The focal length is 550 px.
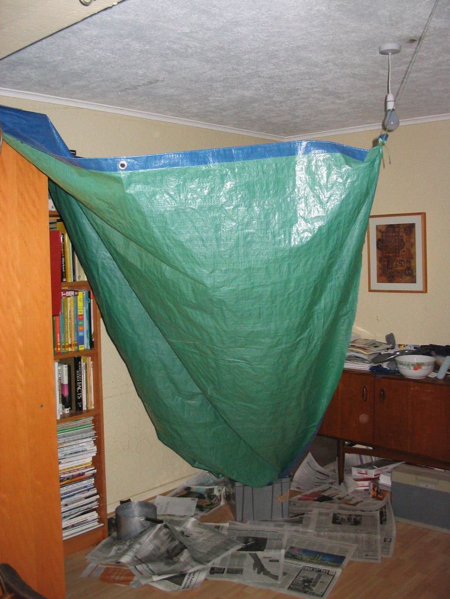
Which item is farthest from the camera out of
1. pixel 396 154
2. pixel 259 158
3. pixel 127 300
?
pixel 396 154

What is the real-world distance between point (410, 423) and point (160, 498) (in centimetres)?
147

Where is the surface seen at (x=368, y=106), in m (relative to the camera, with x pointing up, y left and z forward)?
(1.05, -0.78, 3.02)

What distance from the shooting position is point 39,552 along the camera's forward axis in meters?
2.01

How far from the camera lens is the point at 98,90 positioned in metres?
2.61

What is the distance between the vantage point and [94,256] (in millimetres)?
2340

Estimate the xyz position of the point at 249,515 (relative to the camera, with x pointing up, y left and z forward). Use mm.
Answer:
(-1131, -127, 2896)

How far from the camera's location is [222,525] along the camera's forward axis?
2.84 m

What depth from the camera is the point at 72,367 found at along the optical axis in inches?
105

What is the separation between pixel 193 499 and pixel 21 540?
1340mm

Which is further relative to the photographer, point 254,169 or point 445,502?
point 445,502

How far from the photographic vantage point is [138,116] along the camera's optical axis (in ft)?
10.1

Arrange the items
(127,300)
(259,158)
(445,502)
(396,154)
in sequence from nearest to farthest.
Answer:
(259,158)
(127,300)
(445,502)
(396,154)

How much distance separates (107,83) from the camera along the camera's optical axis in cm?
249

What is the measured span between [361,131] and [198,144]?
1077 millimetres

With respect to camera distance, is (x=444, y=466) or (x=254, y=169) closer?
(x=254, y=169)

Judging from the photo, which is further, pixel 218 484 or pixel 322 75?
pixel 218 484

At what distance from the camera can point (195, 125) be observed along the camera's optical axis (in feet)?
11.0

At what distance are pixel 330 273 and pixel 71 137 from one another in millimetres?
1574

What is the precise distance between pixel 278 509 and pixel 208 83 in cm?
215

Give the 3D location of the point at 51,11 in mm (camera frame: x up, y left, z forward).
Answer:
(776, 467, 1491)

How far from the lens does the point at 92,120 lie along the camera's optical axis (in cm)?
289

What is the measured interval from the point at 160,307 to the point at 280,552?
134 centimetres
